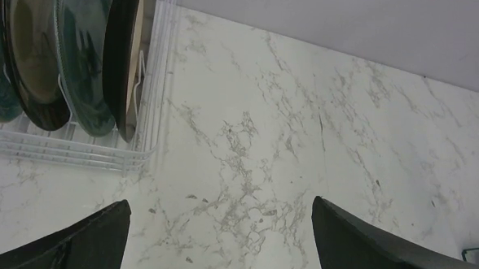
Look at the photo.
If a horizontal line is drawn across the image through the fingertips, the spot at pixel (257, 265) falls below it.
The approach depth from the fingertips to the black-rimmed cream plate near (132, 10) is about 8.3 inches.
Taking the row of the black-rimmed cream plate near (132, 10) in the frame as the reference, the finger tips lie below it.
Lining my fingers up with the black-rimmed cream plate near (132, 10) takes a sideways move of 3.1 inches left.
